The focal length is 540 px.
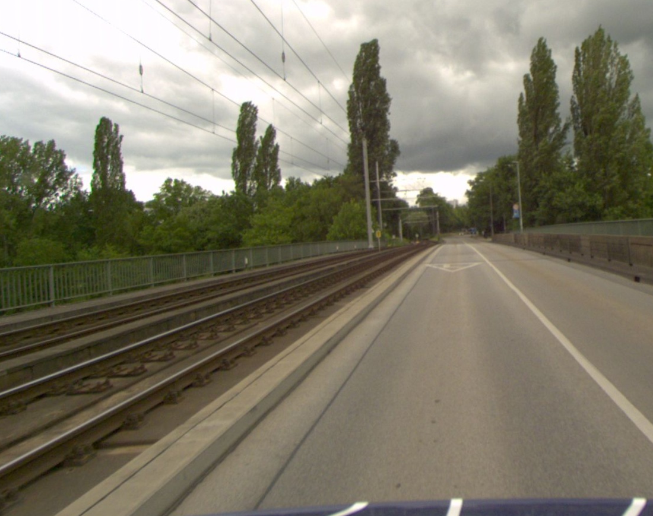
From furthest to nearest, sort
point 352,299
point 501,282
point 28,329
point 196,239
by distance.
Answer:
point 196,239 → point 501,282 → point 352,299 → point 28,329

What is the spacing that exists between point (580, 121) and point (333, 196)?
118 ft

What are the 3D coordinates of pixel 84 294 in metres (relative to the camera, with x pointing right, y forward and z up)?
(-5.79, 15.68, -0.88)

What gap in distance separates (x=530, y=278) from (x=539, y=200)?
184 ft

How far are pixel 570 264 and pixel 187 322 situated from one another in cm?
1446

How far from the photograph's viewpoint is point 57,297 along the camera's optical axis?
48.7ft

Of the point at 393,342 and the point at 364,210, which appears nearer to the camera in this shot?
the point at 393,342

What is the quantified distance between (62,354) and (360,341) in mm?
4526

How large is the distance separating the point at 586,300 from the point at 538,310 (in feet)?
5.16

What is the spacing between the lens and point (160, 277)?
62.8 feet

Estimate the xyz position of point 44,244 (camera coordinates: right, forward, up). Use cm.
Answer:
(-3893, 9112, 224)

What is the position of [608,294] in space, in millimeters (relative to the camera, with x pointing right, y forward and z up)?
(6330, 11063, -852)

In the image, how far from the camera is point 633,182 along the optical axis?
2320 inches

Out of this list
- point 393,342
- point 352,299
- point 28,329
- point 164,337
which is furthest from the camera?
point 352,299

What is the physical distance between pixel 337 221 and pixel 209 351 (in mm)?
56842

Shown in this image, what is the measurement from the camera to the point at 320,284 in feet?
56.7

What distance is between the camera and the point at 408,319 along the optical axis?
982cm

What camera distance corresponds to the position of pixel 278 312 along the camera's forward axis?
476 inches

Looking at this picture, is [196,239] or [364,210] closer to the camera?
[364,210]

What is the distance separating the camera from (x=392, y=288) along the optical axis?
45.1ft

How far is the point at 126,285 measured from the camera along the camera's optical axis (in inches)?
685

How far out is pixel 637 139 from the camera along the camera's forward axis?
5940 cm

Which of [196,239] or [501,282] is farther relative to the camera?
[196,239]
